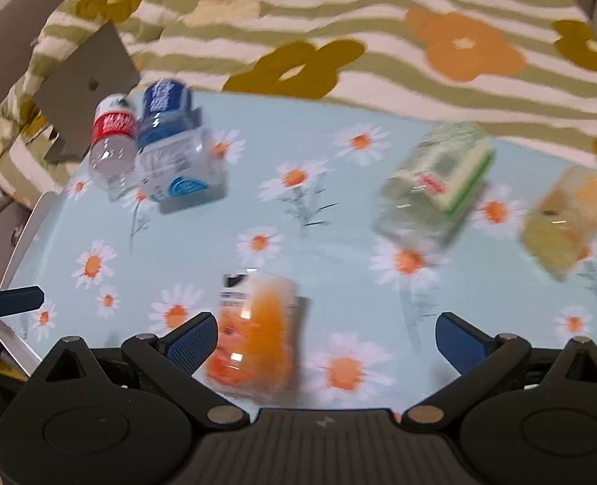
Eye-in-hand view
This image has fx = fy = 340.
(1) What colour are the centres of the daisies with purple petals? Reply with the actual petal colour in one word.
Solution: White
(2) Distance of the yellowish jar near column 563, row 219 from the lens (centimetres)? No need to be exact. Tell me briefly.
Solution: Maybe 19cm.
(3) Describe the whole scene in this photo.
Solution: A dark gripper with blue pads reaches over a light blue surface printed with flowers. Several small clear containers are scattered on it, including an orange one near the gripper and a cluster at the upper left. Behind them is a striped fabric with a large floral pattern.
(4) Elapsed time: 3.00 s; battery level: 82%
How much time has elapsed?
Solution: The elapsed time is 3.00 s.
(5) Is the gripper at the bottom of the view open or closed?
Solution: It is open
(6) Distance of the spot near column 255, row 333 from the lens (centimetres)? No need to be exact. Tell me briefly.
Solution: Looks like 21cm.
